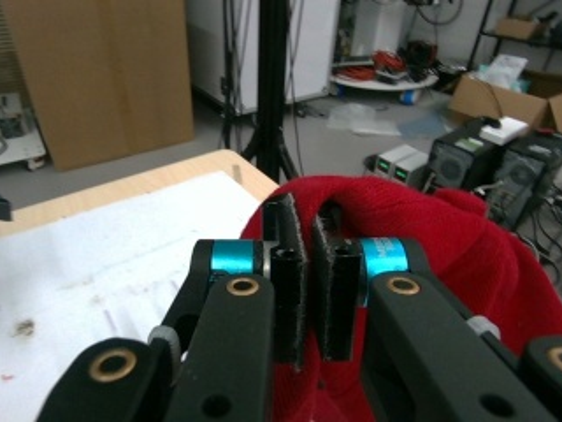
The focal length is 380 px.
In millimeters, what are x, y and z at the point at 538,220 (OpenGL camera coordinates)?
(1107, -42, -1705)

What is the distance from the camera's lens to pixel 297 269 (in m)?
0.083

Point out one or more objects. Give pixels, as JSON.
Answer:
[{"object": "cap", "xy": [450, 255]}]

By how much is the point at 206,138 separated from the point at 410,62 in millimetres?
1821

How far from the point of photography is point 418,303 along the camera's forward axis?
0.219ft

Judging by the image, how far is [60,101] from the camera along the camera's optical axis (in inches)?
65.53

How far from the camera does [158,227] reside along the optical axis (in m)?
0.531

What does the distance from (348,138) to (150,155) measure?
1.183 metres

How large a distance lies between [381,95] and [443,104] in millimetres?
446

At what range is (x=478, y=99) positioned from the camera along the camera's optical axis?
233.2cm

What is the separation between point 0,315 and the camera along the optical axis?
39.6cm

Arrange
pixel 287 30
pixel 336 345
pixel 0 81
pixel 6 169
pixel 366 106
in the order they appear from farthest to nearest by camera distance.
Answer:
pixel 366 106 → pixel 0 81 → pixel 6 169 → pixel 287 30 → pixel 336 345

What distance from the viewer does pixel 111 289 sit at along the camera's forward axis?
43.5 cm

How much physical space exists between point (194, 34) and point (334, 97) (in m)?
1.147

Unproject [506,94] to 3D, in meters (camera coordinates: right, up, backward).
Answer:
(1.259, 0.654, -2.200)

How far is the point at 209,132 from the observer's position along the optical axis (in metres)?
2.269

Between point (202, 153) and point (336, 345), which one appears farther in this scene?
point (202, 153)

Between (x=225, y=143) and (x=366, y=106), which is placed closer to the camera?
(x=225, y=143)
